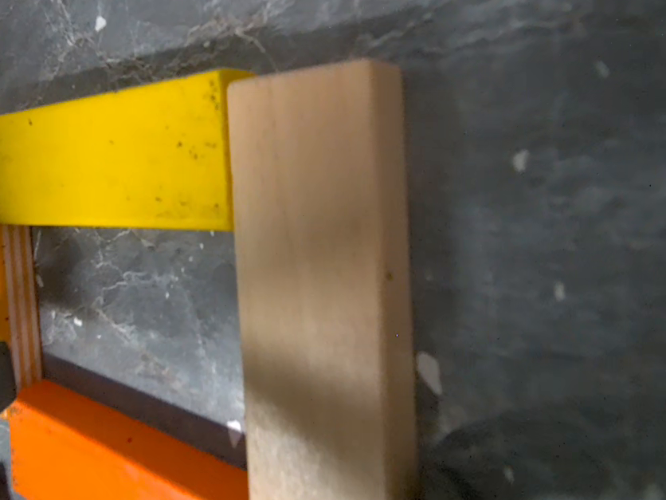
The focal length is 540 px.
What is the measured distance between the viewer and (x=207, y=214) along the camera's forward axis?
0.104 meters

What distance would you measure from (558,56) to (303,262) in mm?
50

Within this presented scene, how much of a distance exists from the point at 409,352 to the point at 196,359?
5.6 centimetres

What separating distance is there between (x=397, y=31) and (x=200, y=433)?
9.9cm

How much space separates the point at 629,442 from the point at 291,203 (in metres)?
0.061

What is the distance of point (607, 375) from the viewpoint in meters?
0.094

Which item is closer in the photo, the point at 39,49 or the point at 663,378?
the point at 663,378

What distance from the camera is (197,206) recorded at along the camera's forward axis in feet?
0.344

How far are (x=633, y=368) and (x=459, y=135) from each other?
0.040m

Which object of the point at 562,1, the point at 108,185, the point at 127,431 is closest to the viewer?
the point at 562,1

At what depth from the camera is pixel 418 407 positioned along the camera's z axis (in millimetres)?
108

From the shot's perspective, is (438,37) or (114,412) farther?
(114,412)

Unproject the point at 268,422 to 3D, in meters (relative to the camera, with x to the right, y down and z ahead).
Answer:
(-0.014, 0.030, 0.107)

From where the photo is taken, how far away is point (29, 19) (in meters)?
0.142

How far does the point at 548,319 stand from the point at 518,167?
23 millimetres

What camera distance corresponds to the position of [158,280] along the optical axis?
0.134 meters

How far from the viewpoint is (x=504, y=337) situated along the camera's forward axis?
9.9cm

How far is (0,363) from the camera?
5.16 inches

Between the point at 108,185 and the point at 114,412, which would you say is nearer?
the point at 108,185

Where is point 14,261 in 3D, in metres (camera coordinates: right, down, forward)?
(-0.099, 0.004, 0.151)

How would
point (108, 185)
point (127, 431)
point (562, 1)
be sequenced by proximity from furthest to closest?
point (127, 431), point (108, 185), point (562, 1)

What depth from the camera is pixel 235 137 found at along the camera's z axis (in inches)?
3.90

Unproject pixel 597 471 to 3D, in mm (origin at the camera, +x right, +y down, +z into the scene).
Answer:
(39, 31, 97)
